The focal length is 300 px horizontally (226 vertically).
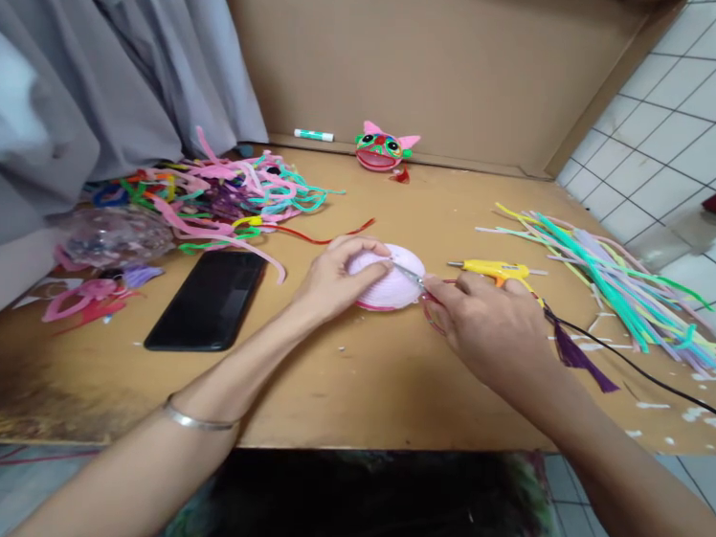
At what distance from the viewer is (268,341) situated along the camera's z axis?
26.7 cm

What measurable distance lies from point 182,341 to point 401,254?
252mm

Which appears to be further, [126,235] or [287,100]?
[287,100]

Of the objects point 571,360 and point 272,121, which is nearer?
point 571,360

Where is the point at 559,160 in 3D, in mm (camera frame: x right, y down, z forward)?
(564, -399, 747)

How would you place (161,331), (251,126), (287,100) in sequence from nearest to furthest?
(161,331)
(251,126)
(287,100)

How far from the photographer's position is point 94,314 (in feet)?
1.189

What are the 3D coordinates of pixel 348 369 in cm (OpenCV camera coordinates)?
(-0.8, 13.7, 33.4)

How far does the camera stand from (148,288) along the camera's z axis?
38.9 centimetres

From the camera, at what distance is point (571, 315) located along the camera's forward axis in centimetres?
41.1

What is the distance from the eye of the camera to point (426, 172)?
2.270ft

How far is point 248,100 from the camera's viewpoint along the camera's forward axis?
1.716 ft

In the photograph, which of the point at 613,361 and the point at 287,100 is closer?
the point at 613,361

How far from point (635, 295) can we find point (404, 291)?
38.4 centimetres

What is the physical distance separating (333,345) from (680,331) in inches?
18.23

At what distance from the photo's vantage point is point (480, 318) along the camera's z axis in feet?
0.699

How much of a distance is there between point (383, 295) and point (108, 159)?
350mm

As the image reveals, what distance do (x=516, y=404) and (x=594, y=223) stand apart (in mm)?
656

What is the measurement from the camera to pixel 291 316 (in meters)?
0.273

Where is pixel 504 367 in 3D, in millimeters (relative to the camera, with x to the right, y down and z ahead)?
(97, 85, 201)

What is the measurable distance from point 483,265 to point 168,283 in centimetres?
42.5

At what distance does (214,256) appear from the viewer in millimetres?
417

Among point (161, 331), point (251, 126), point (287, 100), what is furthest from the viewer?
point (287, 100)
